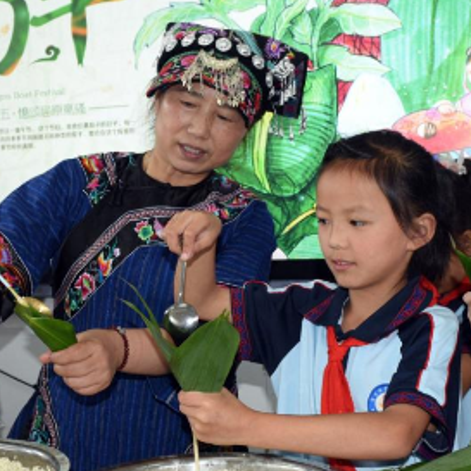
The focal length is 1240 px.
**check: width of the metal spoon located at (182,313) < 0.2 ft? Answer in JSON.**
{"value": true}

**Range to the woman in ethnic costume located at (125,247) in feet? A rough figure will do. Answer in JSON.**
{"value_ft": 6}

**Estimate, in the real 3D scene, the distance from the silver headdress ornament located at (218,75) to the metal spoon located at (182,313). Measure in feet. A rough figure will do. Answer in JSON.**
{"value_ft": 1}

